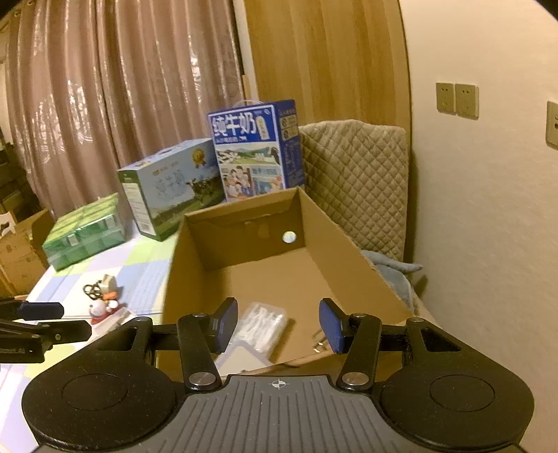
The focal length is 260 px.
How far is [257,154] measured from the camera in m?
0.618

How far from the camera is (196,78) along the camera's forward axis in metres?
1.223

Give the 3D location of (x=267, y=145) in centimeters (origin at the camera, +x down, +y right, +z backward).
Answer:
(-22.7, -2.5, -58.9)

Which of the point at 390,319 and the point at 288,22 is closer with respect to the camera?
the point at 390,319

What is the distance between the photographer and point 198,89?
4.121 feet

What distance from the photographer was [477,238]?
557 millimetres

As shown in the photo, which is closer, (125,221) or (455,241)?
(455,241)

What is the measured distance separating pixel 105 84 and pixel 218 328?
1727 mm

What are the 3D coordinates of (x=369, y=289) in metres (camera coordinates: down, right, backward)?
(0.051, 0.096, -0.261)

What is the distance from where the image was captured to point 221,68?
50.08 inches

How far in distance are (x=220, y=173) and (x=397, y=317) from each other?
0.689m

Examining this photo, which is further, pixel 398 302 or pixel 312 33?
pixel 312 33

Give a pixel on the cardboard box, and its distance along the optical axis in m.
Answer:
[344,251], 0.313 m

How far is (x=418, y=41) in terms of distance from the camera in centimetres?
53.4

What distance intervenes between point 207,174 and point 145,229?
0.241 meters

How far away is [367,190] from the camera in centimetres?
76.5

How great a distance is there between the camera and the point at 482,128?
1.456ft

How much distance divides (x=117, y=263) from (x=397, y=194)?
33.31 inches
